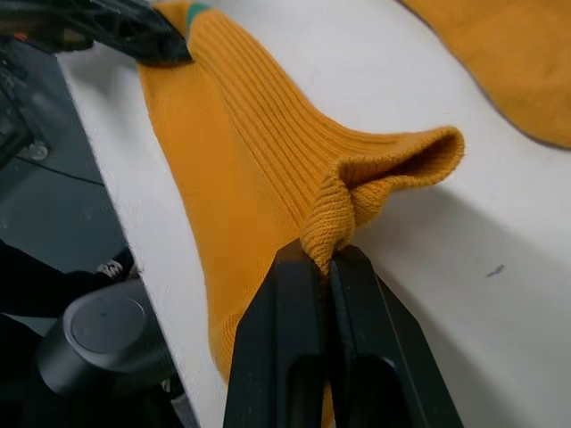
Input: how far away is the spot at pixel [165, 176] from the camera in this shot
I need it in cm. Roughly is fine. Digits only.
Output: 17
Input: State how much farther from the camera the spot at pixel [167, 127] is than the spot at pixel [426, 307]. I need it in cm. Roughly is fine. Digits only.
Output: 8
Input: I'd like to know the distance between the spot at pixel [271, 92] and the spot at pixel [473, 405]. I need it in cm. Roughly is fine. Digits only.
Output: 13
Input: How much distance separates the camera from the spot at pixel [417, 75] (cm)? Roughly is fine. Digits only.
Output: 14
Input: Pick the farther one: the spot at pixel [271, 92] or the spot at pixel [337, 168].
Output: spot at pixel [271, 92]
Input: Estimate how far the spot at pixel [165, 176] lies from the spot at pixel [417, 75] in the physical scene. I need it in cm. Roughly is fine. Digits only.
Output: 12
